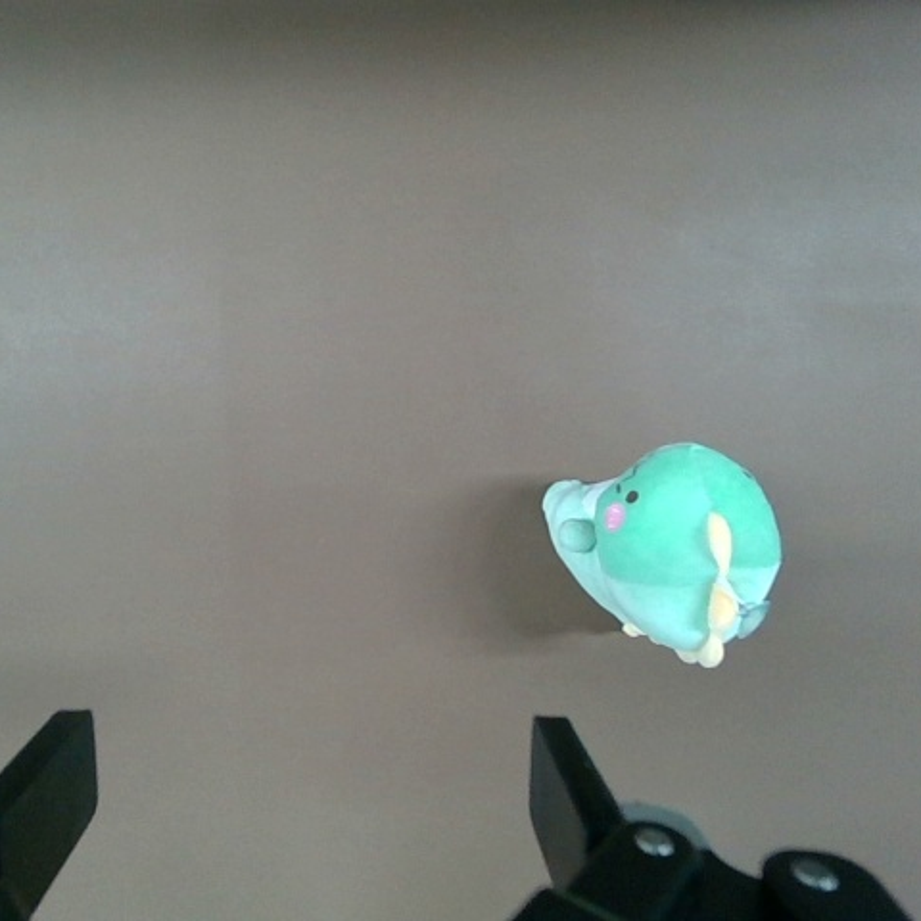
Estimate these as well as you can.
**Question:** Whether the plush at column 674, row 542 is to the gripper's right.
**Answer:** yes

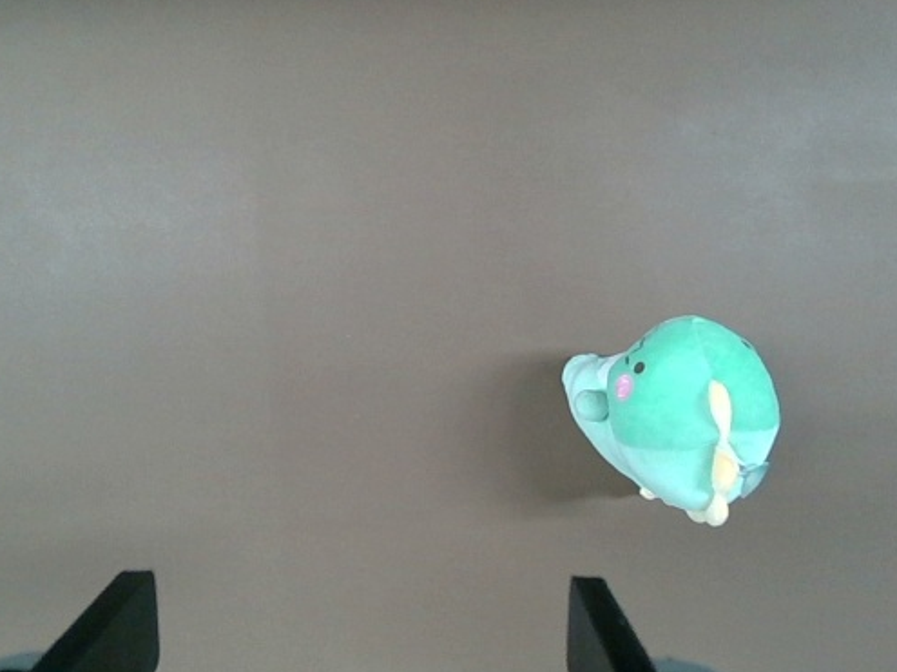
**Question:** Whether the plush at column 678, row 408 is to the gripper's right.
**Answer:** yes

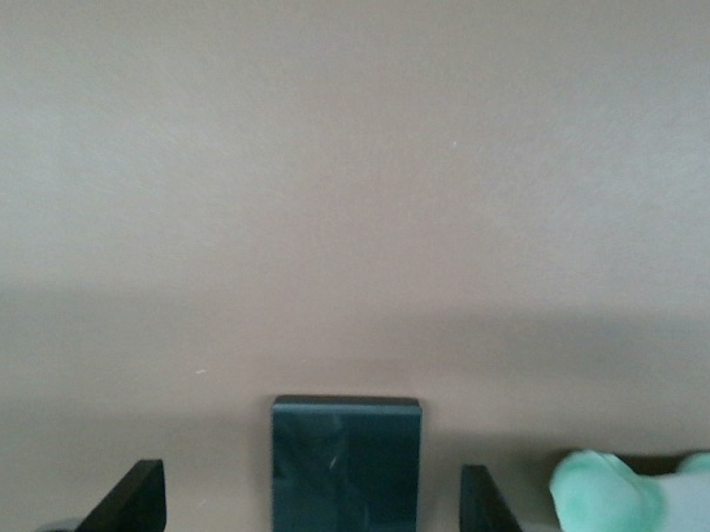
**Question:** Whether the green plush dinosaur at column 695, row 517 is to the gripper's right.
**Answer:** yes

